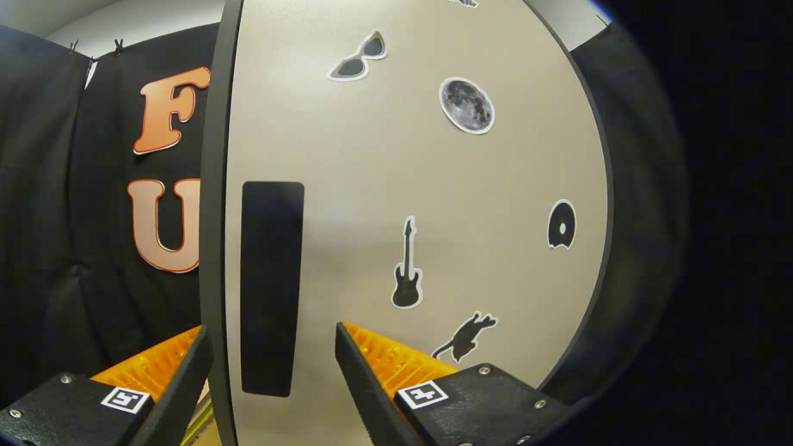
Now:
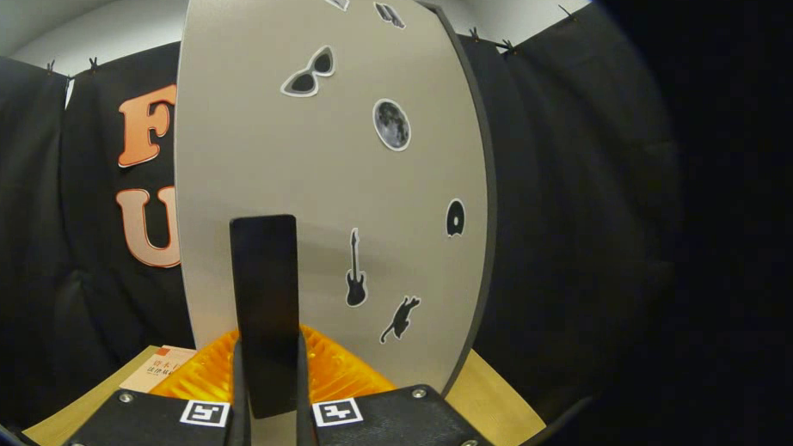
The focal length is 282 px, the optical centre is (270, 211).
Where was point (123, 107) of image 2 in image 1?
[145, 90]
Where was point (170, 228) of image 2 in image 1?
[186, 226]
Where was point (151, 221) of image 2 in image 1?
[164, 218]
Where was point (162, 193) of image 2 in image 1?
[180, 186]
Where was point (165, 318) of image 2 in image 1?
[168, 326]
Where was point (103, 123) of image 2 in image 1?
[122, 106]
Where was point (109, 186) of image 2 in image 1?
[121, 174]
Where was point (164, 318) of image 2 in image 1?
[167, 326]
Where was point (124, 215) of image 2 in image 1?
[134, 208]
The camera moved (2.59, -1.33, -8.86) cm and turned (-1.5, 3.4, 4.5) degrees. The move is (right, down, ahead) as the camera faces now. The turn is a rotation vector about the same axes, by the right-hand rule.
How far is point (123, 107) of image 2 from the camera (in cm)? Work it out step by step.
Match in image 1: (145, 90)
Lens distortion: too large to triangulate
Depth ≈ 81.9 cm
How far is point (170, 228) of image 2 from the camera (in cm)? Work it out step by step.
Match in image 1: (186, 226)
Lens distortion: small
Without the rotation = (186, 226) rotated by (1.5, -3.4, -4.5) degrees = (169, 226)
Shift in y = 226 − 228 = -2 px, too small to triangulate
Depth ≈ 77.6 cm
